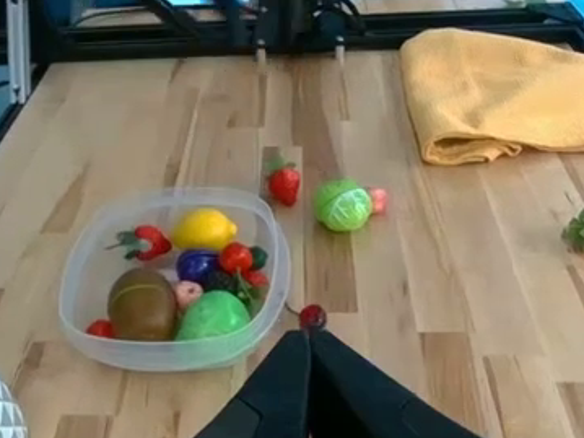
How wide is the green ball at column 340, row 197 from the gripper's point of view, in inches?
The green ball at column 340, row 197: about 2 inches.
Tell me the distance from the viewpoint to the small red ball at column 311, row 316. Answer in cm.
About 41 centimetres.
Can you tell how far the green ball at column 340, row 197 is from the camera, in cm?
The depth is 46 centimetres.
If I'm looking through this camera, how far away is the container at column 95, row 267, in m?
Roughly 0.47 metres.
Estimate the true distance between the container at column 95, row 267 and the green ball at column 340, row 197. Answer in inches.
Somewhere around 9 inches.
